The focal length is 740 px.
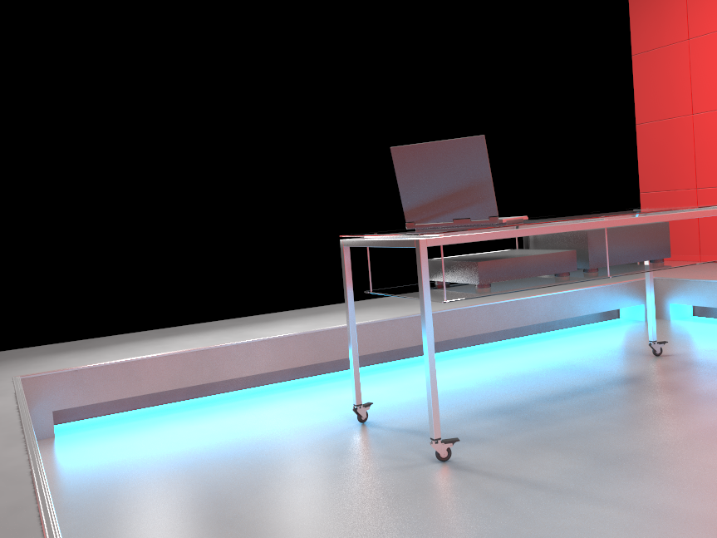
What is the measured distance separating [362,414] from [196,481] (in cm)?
68

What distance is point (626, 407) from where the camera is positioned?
8.60 ft

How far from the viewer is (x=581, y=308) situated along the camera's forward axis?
4068 mm

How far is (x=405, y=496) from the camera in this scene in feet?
6.53

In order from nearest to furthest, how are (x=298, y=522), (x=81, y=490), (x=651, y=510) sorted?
1. (x=651, y=510)
2. (x=298, y=522)
3. (x=81, y=490)

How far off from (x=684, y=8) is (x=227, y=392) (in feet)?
12.8

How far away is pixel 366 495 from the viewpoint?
6.62 feet

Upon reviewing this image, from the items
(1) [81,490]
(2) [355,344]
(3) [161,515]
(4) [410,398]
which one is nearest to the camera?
(3) [161,515]

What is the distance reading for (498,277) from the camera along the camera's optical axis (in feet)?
8.14

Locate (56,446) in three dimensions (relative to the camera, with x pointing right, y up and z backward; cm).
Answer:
(-110, -65, -275)

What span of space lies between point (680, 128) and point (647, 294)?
2.14 meters

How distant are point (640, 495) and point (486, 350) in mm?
1988

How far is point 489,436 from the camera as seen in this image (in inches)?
95.3

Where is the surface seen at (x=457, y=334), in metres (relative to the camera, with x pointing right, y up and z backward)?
(0.50, -0.33, -3.70)

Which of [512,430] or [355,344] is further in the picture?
[355,344]

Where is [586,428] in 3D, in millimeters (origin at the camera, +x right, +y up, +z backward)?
(751, -526, -2418)

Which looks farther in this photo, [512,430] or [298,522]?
[512,430]

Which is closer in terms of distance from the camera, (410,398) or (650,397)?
(650,397)

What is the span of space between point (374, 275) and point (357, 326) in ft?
3.17

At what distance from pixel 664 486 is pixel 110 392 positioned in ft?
6.81

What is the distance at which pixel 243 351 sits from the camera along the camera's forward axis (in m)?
3.21

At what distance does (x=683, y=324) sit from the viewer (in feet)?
13.4

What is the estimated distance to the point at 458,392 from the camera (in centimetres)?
302
